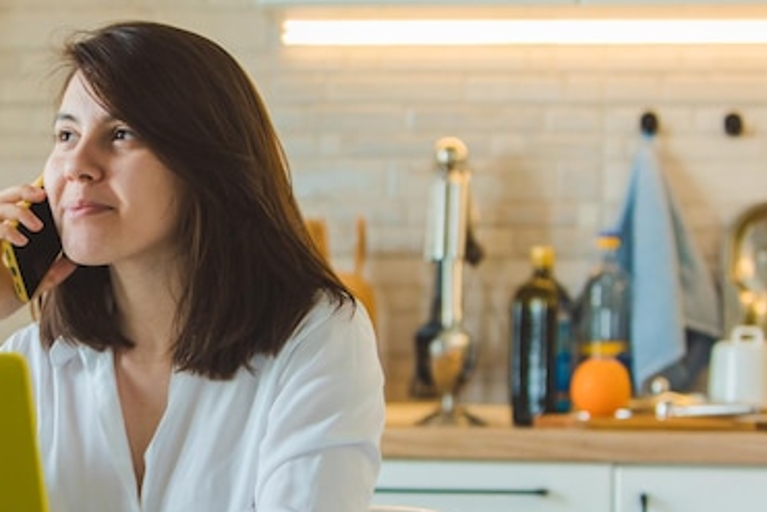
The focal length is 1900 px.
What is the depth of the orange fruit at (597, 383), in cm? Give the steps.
Endpoints: (570, 387), (631, 387)
Actual size ≈ 10.5 cm
Size in the image = 631 - 570 = 61 px
Distance from the camera = focal length × actual size / size in the image = 1900 × 10.5 / 61 = 327.0 cm
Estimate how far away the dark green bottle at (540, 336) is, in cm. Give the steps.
Endpoints: (536, 245), (531, 424)
Actual size ≈ 31.2 cm
Size in the image = √((536 - 531)² + (424 - 245)²) = 179 px
Distance from the camera = focal length × actual size / size in the image = 1900 × 31.2 / 179 = 331.2 cm
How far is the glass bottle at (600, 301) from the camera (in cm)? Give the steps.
Endpoints: (604, 235), (628, 369)
Actual size ≈ 25.1 cm
Size in the image = √((628 - 604)² + (369 - 235)²) = 136 px
Distance from the camera = focal length × actual size / size in the image = 1900 × 25.1 / 136 = 350.7 cm
